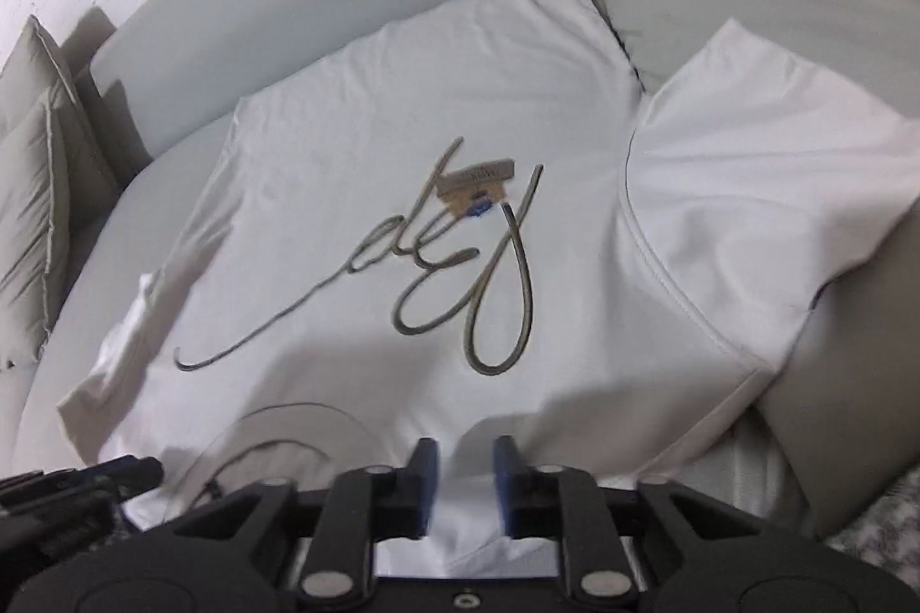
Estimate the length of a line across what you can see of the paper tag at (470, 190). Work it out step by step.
Real size ≈ 4.4 cm
Endpoints: (440, 199), (511, 179)
Size in the image = √((511 - 440)² + (199 - 179)²) = 74 px
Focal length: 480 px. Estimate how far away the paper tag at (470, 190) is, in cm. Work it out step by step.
Depth = focal length · real size / size in the image = 480 · 4.4 / 74 = 28.5 cm
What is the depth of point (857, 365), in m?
0.132
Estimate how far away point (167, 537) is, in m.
0.059
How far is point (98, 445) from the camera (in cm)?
27.8
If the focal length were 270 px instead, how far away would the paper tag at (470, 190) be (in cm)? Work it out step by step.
Depth = focal length · real size / size in the image = 270 · 4.4 / 74 = 16.1 cm
